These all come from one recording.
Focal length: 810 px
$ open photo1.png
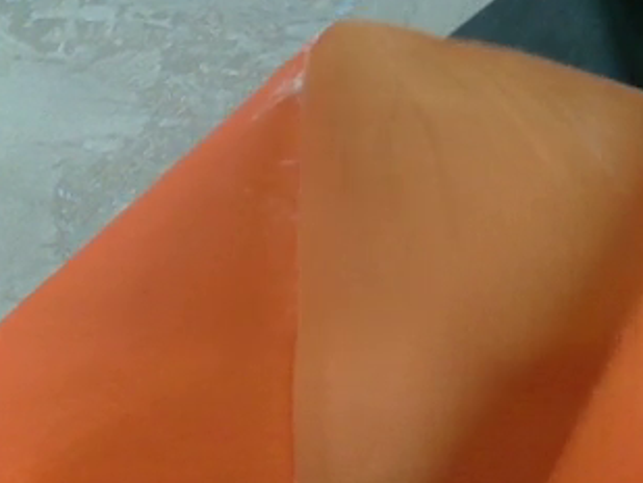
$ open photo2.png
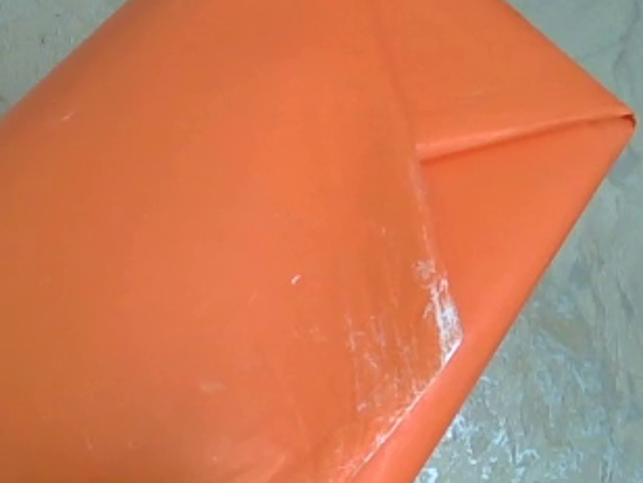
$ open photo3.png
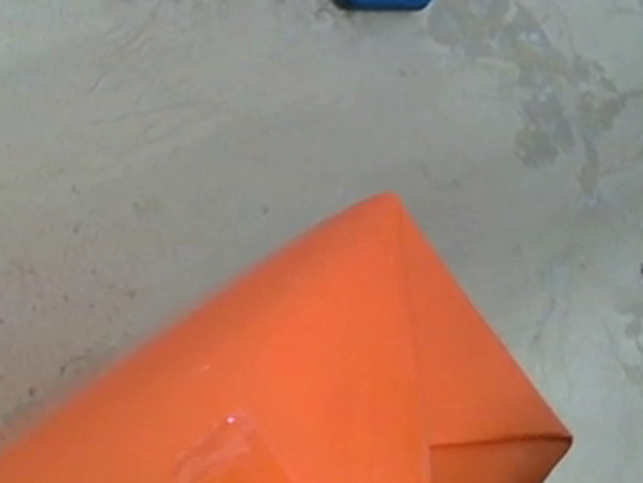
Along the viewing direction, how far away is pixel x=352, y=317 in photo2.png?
Roughly 10.3 cm from the viewpoint.
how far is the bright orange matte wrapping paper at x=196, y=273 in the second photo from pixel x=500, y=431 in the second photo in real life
About 22.8 cm.
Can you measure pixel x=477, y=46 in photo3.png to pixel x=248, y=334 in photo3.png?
roughly 36.3 cm
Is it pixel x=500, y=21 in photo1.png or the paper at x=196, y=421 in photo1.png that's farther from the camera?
It's pixel x=500, y=21 in photo1.png.
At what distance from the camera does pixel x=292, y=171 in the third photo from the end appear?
Estimated at 8.9 cm.
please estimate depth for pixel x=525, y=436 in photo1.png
It's about 9.4 cm away.
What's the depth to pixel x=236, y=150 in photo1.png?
Roughly 9.0 cm from the viewpoint.
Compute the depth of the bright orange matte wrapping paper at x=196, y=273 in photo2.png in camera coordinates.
It's about 9.6 cm away.
